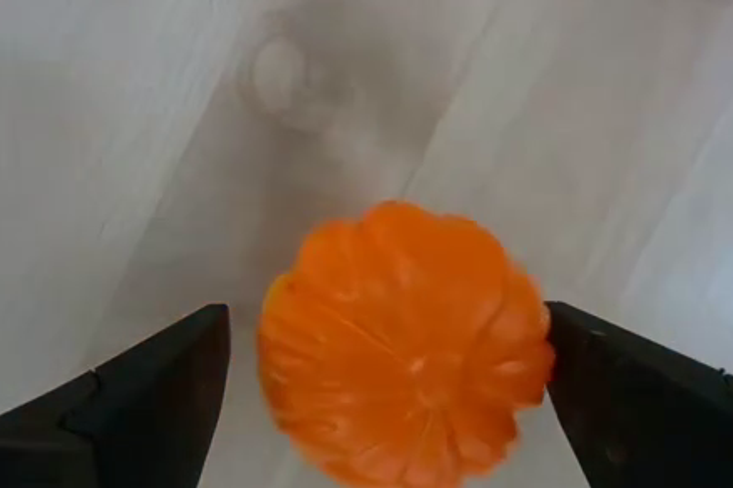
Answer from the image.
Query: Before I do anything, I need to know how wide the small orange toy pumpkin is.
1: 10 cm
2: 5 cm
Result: 2
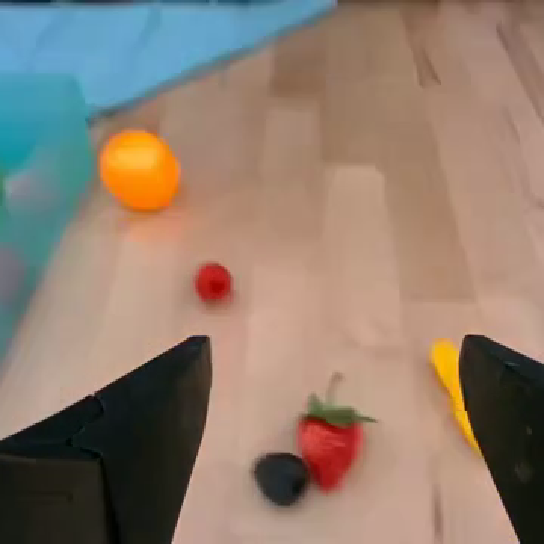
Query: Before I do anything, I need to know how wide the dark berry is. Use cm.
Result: 3 cm
